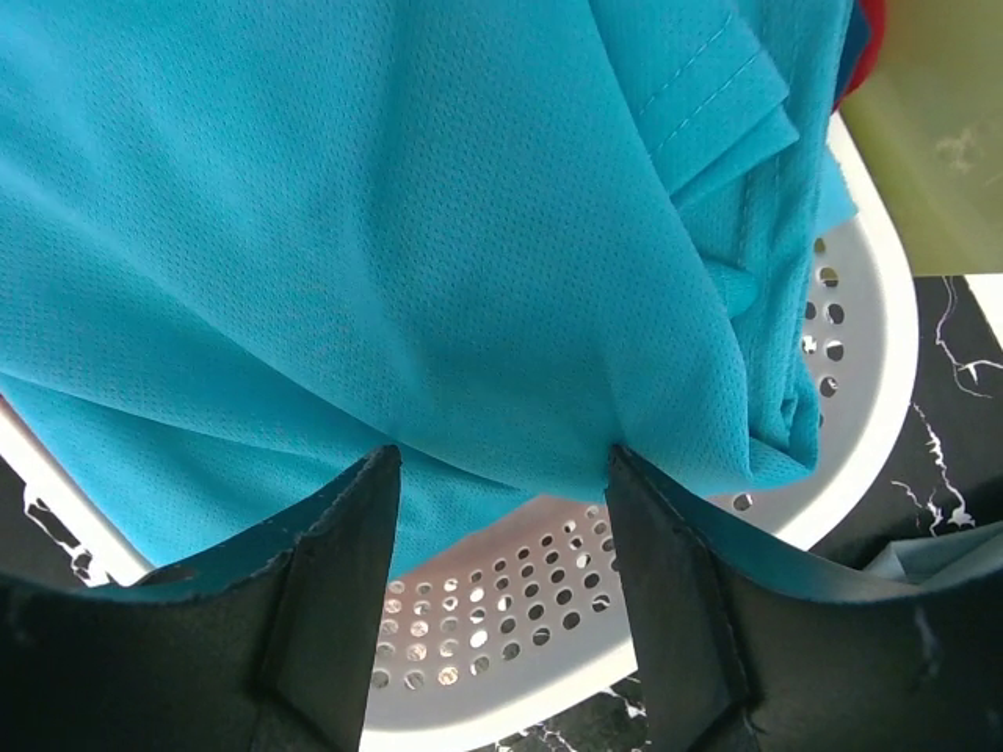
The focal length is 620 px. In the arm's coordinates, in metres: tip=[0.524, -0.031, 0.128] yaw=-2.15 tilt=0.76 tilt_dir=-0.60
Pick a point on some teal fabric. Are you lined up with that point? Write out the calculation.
Teal fabric: pixel (496, 238)
Where the gripper would land if it went straight down: (500, 462)
Error right in the picture ≈ 0.000 m
Error up in the picture ≈ 0.050 m
Picture right, in the arm's axes = (cos(yaw), sin(yaw)) = (cos(-2.15), sin(-2.15)) = (-0.547, -0.837)
Picture up, in the arm's axes = (-sin(yaw), cos(yaw)) = (0.837, -0.547)
Move = error right × picture right + error up × picture up = 0.000 × (-0.547, -0.837) + 0.050 × (0.837, -0.547) = (0.042, -0.027) m
New position = tip + move = (0.524, -0.031) + (0.042, -0.027) = (0.566, -0.058) m
Length of the move = √(0.042² + (-0.027)²) = 0.050 m
Lined up (within 0.02 m)? 0.050 ≥ 0.02, so no
